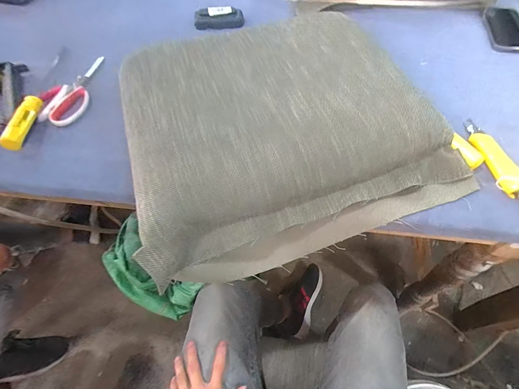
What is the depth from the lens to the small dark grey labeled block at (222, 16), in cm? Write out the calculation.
Edges: (194, 18), (244, 17)
Real span parallel to the image plane ~ 11.2 cm
Apparent span = sqrt((244 - 194)**2 + (18 - 17)**2) = 50 px
Focal length ~ 280 px
Distance from the camera = focal length * real span / apparent span = 280 * 11.2 / 50 = 62.7 cm
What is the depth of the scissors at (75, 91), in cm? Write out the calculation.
Edges: (103, 56), (39, 121)
Real span parallel to the image plane ~ 16.1 cm
Apparent span = sqrt((103 - 39)**2 + (121 - 56)**2) = 91 px
Distance from the camera = focal length * real span / apparent span = 280 * 16.1 / 91 = 49.5 cm
